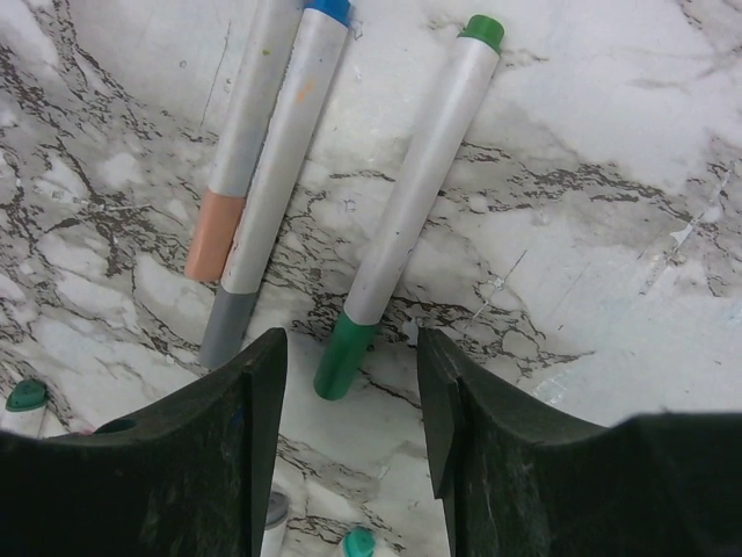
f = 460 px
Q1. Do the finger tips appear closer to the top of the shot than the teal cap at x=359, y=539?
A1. Yes.

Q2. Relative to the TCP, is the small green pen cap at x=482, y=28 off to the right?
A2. yes

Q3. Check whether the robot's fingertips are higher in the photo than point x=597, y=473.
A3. Yes.

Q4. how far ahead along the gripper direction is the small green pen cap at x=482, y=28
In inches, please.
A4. Ignoring sideways offset, the small green pen cap at x=482, y=28 is ahead of the fingertips along the tool axis by 1.7 in.

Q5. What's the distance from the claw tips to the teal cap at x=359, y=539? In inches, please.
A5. From the fingertips, the distance to the teal cap at x=359, y=539 comes to 3.3 in.

